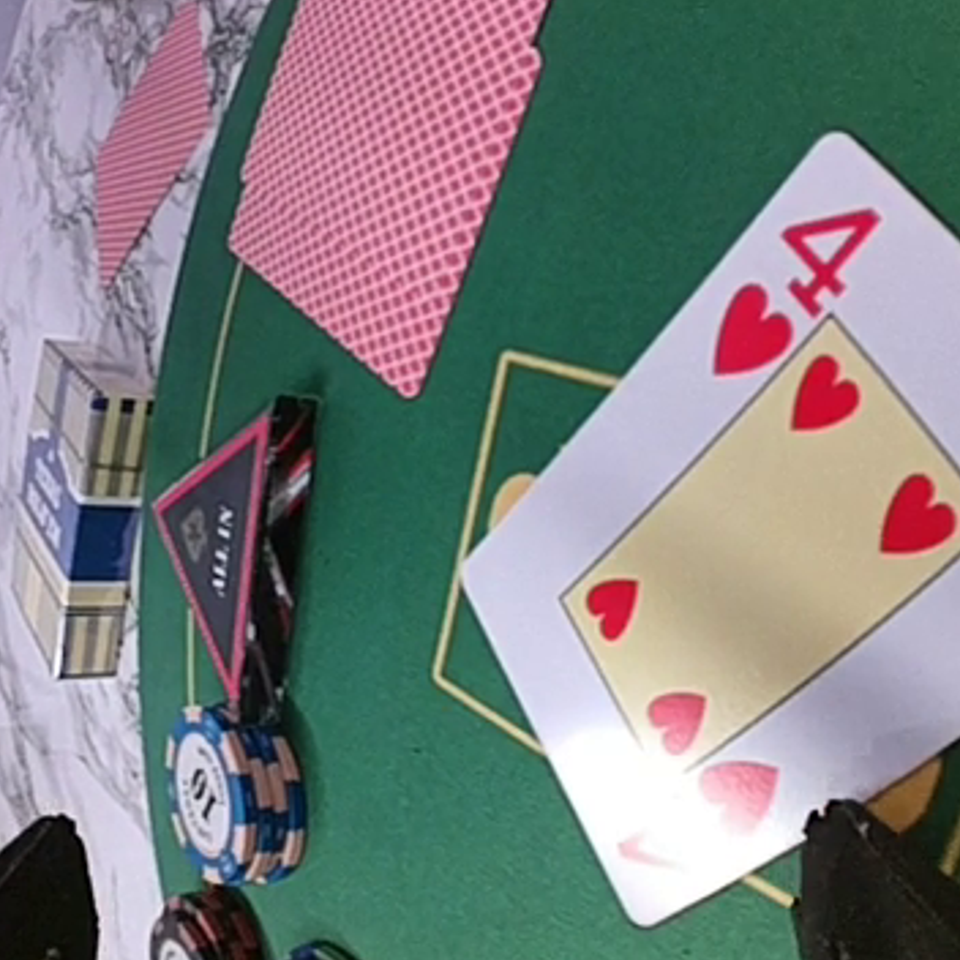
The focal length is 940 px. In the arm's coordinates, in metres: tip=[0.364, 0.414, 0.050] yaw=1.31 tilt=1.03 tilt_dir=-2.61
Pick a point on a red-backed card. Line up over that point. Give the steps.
Red-backed card: pixel (405, 72)
Going straight down, the gripper lands at: (646, 816)
Offset right in the picture ≈ -0.048 m
Offset up in the picture ≈ 0.127 m
Picture right, in the arm's axes = (cos(yaw), sin(yaw)) = (cos(1.31), sin(1.31)) = (0.258, 0.966)
Picture up, in the arm's axes = (-sin(yaw), cos(yaw)) = (-0.966, 0.258)
Move = offset right · picture right + offset up · picture up = -0.048 · (0.258, 0.966) + 0.127 · (-0.966, 0.258) = (-0.135, -0.014) m
Goal = tip + move = (0.364, 0.414) + (-0.135, -0.014) = (0.229, 0.400) m
Distance to move = √((-0.135)² + (-0.014)²) = 0.136 m
Lined up to begin with (within 0.02 m)? 0.136 ≥ 0.02, so no
